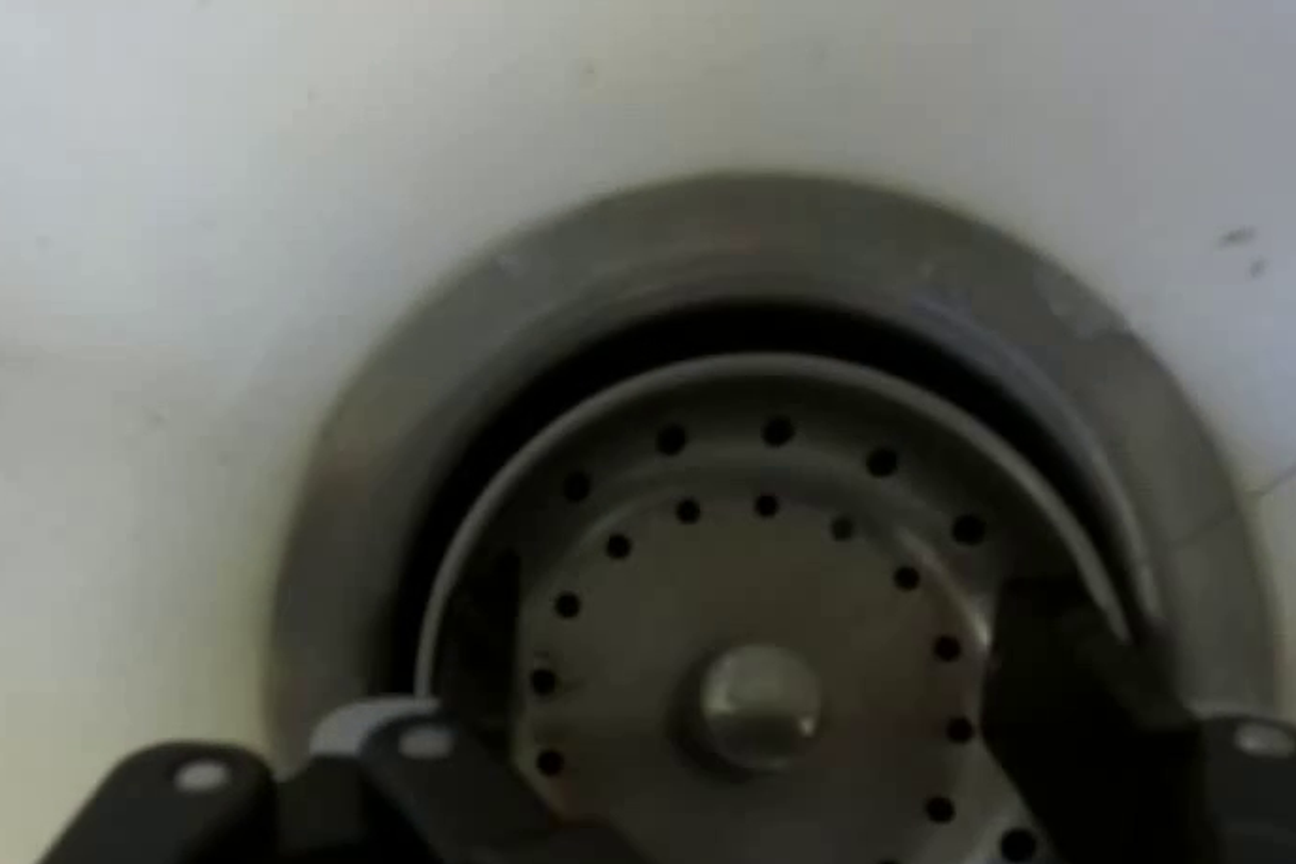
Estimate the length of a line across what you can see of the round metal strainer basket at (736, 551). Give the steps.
Physical size ~ 7.0 cm
Edge pixels: (533, 437), (1025, 810)
Apparent size = sqrt((1025 - 533)**2 + (810 - 437)**2) = 617 px
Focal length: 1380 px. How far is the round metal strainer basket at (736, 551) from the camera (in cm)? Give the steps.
Distance = focal length * physical size / apparent size = 1380 * 7.0 / 617 = 15.7 cm
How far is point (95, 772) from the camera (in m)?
0.154
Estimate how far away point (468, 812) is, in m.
0.110
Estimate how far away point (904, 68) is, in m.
0.153
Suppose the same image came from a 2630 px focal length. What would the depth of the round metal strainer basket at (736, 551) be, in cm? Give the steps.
Distance = focal length * physical size / apparent size = 2630 * 7.0 / 617 = 29.8 cm
